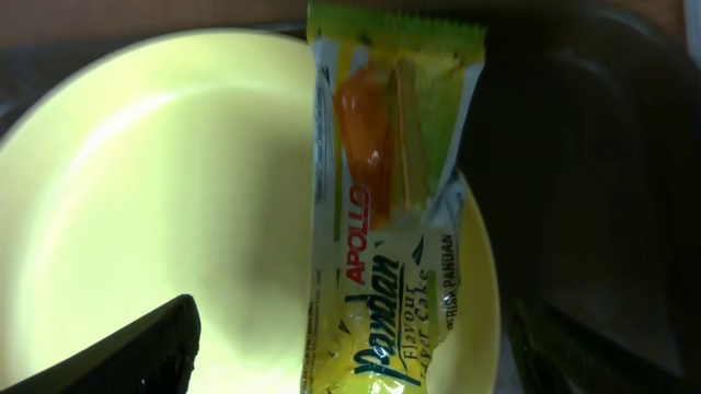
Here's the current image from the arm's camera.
Prompt: Is 8 cm forward too far, in the sense that the gripper's fingertips would go past the yellow plate at 165,197?
1: Yes
2: No
Response: 1: Yes

Prompt: with the yellow plate at 165,197 stationary, does the gripper need to move left to line up with it?
1: No
2: Yes
Response: 2: Yes

Prompt: Could you check if the yellow plate at 165,197 is to the left or right of the green-and-orange snack wrapper at 383,220 in this image?
1: left
2: right
Response: 1: left

Prompt: Should the gripper be moved down or up in the picture so that it moves away from the green-and-orange snack wrapper at 383,220?
1: down
2: up
Response: 1: down

